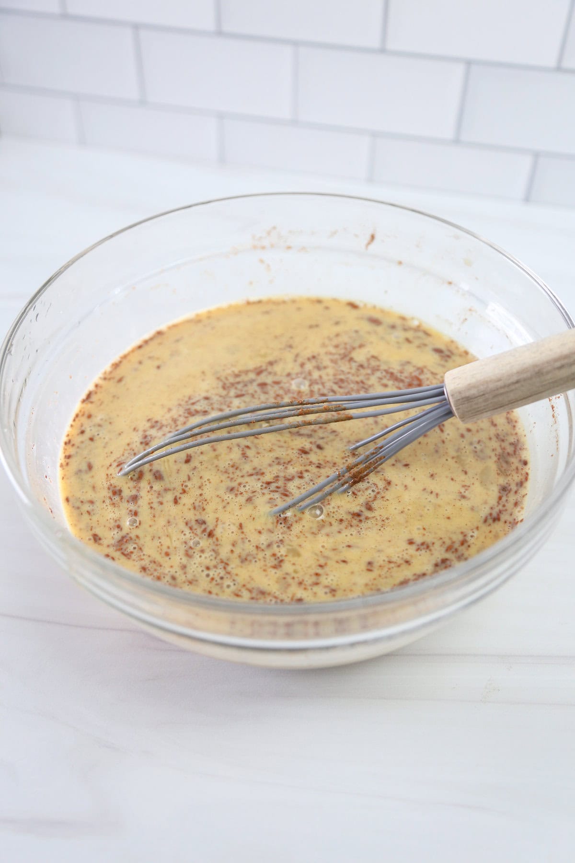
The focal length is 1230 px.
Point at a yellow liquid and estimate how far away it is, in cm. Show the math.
Position in the image: (267, 470)
Opposite edges: (64, 449), (526, 467)
Span in pixels = √((526 − 64)² + (467 − 449)²) = 462 px
Real span ≈ 21.0 cm
Distance = focal length × real span / span in pixels = 1230 × 21.0 / 462 = 55.9 cm
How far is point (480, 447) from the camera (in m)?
0.57
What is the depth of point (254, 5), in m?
0.72
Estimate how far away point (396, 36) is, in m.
0.71
